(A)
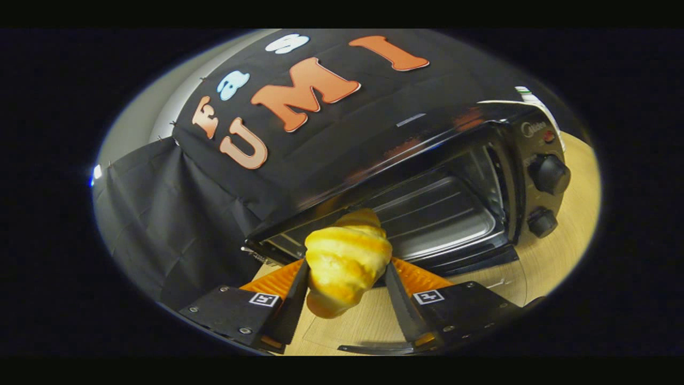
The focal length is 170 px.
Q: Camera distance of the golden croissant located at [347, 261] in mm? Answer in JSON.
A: {"value_mm": 114}
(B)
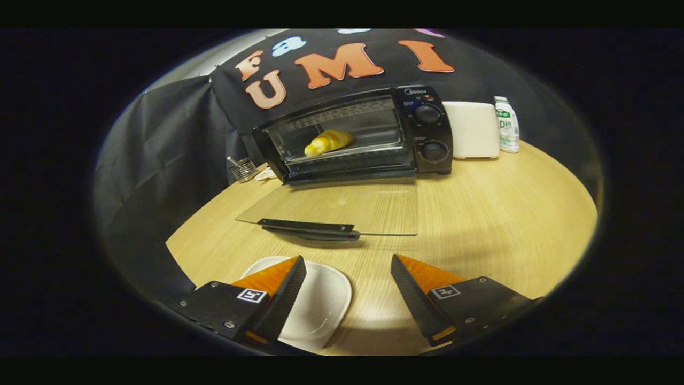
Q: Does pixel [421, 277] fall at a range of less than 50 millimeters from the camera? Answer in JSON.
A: {"value": false}
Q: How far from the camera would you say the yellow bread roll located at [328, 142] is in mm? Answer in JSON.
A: {"value_mm": 301}
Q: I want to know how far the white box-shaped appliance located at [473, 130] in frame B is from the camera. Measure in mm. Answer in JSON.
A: {"value_mm": 240}
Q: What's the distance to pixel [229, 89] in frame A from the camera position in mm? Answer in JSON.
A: {"value_mm": 539}
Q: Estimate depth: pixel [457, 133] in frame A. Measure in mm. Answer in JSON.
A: {"value_mm": 69}
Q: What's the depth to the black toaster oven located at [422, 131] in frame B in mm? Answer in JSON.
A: {"value_mm": 211}
